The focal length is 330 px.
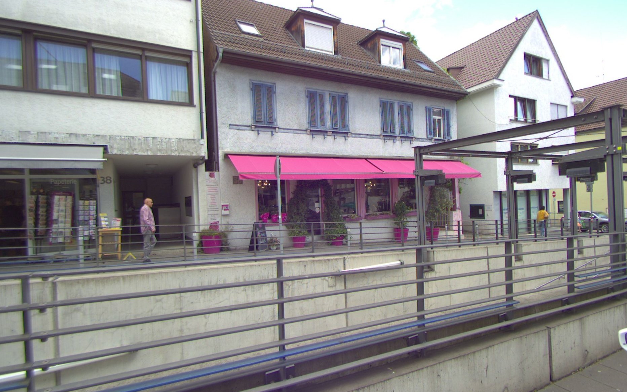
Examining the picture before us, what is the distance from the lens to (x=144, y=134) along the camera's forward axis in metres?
10.4

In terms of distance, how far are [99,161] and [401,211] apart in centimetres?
1182

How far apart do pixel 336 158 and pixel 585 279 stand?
29.2 ft

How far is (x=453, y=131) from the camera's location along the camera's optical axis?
21149 mm

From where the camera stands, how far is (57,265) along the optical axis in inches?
324

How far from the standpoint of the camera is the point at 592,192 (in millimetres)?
31340

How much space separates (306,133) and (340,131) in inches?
65.5

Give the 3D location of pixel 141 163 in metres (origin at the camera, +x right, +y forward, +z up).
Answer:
(-6.46, 12.45, 1.17)

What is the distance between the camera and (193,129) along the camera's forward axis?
11.1 m

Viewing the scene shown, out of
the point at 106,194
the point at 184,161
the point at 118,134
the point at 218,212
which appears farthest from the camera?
the point at 184,161

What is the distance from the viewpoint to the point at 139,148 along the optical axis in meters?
9.50

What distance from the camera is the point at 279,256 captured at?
978 centimetres

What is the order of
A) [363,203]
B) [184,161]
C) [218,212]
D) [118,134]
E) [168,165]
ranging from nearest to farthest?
[118,134] → [218,212] → [184,161] → [168,165] → [363,203]

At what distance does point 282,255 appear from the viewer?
9948 mm

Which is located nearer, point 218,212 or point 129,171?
point 218,212

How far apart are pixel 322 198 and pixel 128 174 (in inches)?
400

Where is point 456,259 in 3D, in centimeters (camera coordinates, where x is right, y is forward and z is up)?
(295, 679, -126)

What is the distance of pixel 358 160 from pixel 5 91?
11260mm

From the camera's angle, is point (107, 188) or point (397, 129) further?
point (397, 129)

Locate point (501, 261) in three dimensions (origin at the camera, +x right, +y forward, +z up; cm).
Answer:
(424, 743, -142)

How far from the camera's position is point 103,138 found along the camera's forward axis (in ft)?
29.9

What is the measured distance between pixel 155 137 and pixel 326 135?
21.5 feet

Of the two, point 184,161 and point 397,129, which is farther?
point 397,129
